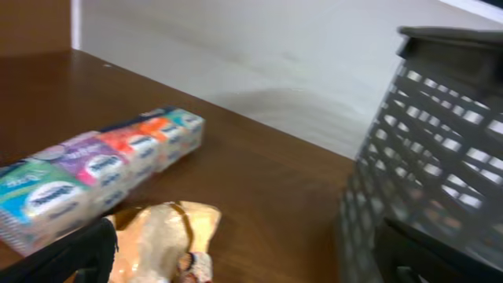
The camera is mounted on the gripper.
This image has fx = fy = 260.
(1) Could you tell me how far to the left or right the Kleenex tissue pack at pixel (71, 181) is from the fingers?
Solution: Left by 0.163 m
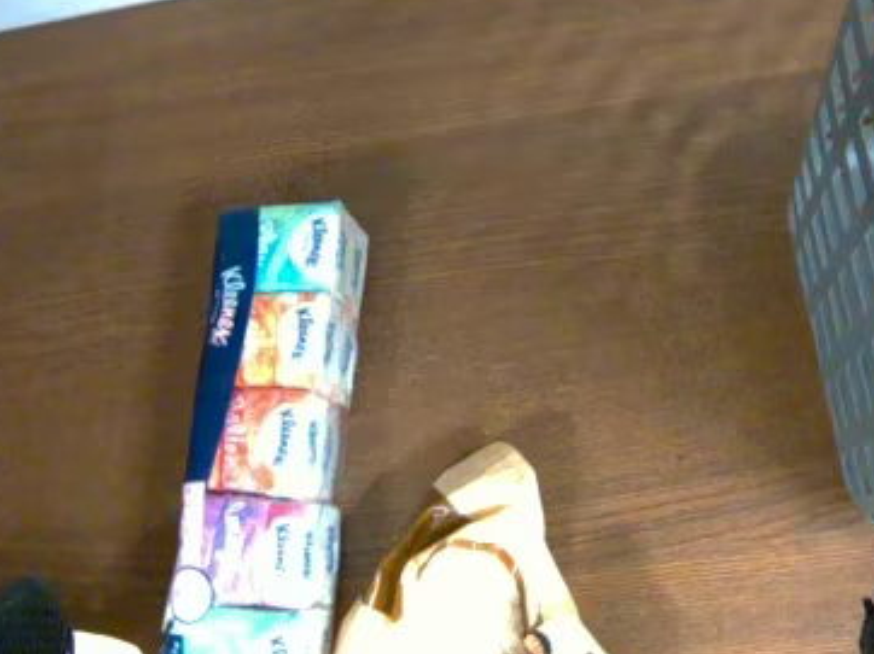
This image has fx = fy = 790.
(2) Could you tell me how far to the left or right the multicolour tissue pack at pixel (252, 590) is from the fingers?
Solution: Left by 0.114 m
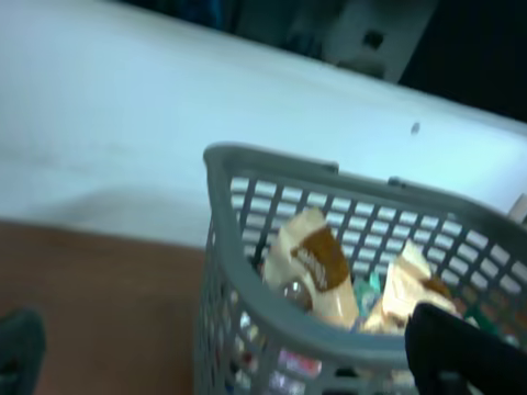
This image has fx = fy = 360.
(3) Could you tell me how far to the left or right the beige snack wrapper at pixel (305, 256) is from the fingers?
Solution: Right by 0.085 m
